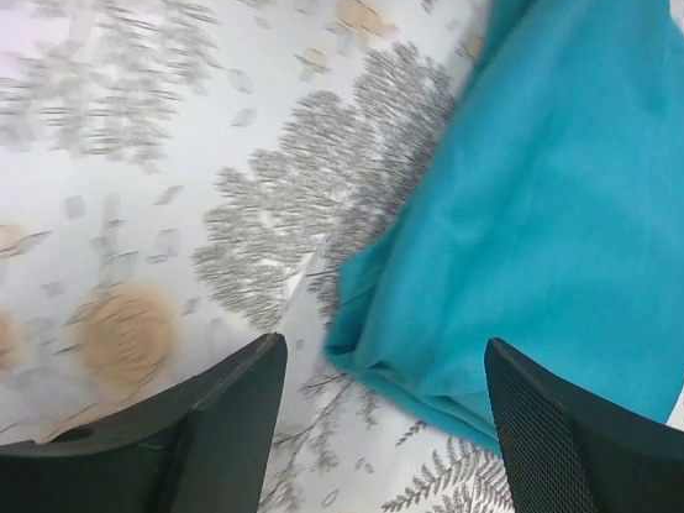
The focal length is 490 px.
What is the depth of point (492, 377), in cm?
13.9
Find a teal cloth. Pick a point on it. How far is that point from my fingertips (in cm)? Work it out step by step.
Where the fingertips would meet: at (380, 347), depth ≈ 14.9 cm
Teal cloth: at (561, 231), depth ≈ 20.6 cm
Forward = object depth − fingertip depth = 20.6 − 14.9 = 5.7 cm
Right of the fingertips ≈ 7.6 cm
Down from the fingertips ≈ -4.2 cm
Total distance = √(forward² + right² + down²) = √(5.7² + 7.6² + (-4.2)²) = 10.4 cm
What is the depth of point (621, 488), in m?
0.06
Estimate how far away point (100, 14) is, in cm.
14.2
